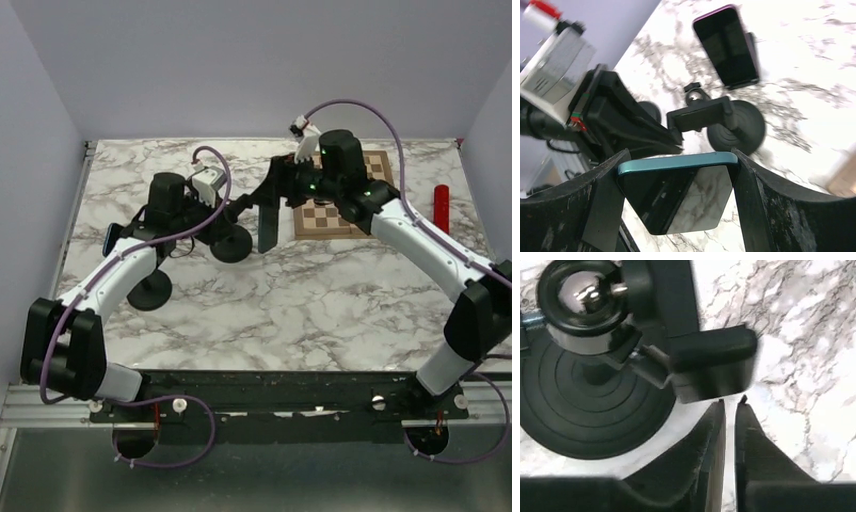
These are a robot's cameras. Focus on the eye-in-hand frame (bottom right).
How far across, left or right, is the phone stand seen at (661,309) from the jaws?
left: 1.6 cm
